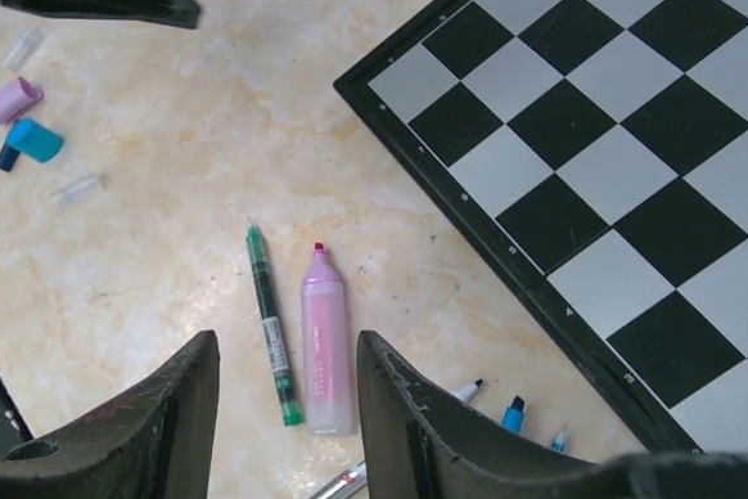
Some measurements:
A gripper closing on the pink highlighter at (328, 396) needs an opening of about 1 inch.
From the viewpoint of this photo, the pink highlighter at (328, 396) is 11 inches away.
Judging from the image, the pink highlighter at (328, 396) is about 4 inches long.
